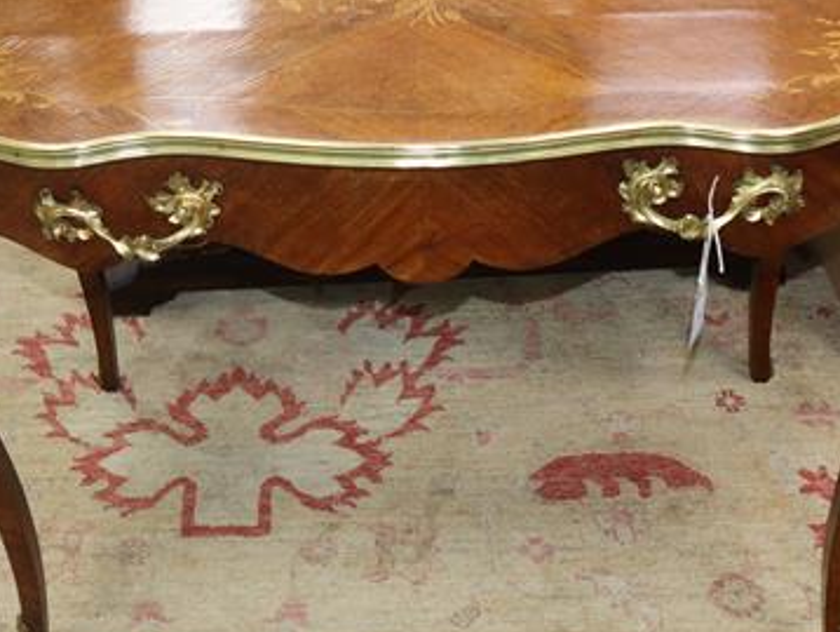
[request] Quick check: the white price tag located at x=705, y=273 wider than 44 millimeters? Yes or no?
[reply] No
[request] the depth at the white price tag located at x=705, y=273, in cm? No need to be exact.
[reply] About 184 centimeters
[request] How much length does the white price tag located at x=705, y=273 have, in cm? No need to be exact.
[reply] About 17 centimeters
